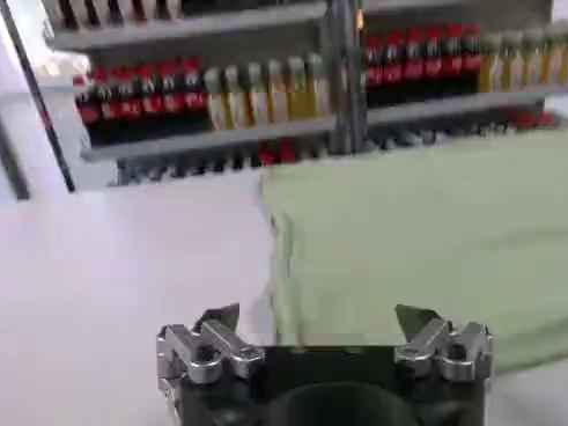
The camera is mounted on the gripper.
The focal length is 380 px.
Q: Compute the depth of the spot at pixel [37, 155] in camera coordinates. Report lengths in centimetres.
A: 192.9 centimetres.
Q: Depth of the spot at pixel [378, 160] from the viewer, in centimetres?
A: 55.1 centimetres.
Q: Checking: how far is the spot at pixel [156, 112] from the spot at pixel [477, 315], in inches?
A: 46.6 inches.
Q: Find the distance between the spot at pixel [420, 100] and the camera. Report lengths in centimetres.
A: 125.0 centimetres.
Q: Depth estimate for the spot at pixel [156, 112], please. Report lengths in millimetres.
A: 1237 millimetres.
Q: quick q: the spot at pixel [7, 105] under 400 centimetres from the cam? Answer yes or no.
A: Yes.
